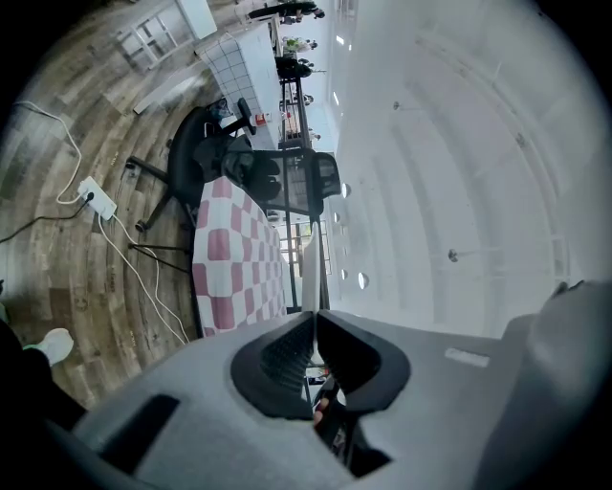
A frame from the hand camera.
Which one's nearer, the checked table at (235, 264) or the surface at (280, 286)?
checked table at (235, 264)
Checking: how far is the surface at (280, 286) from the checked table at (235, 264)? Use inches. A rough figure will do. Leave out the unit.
21
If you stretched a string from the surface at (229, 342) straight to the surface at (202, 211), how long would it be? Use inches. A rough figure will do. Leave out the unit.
18
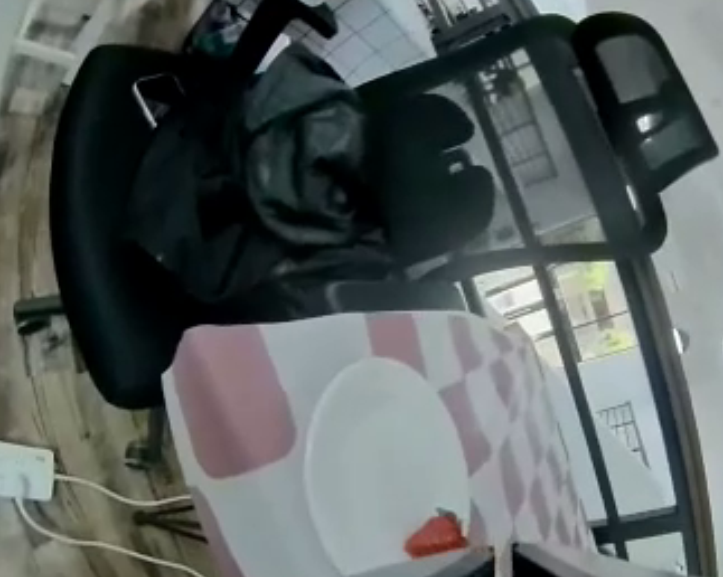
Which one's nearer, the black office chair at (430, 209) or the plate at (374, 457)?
plate
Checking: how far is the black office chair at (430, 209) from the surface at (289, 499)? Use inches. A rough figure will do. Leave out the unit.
23
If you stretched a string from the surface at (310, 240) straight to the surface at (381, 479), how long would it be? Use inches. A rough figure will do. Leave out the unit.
15
